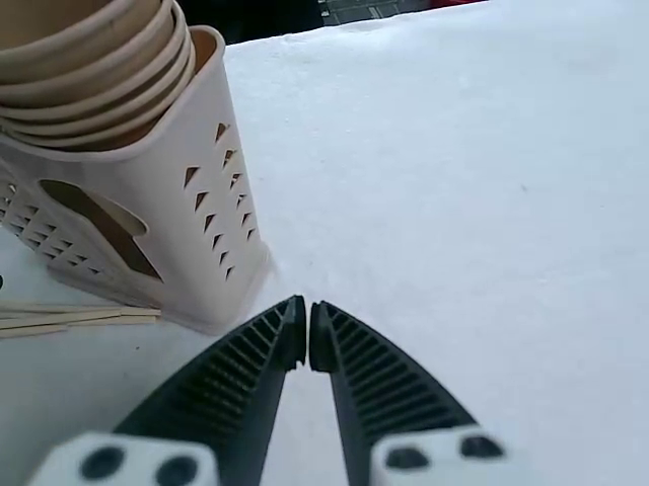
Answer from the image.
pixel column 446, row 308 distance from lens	28.8 centimeters
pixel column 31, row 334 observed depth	27.8 centimeters
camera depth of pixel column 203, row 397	9.3 centimeters
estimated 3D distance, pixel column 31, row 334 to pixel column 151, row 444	25.4 centimeters
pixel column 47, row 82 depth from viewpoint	12.9 centimeters
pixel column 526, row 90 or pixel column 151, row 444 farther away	pixel column 526, row 90
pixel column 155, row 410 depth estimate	8.7 centimeters
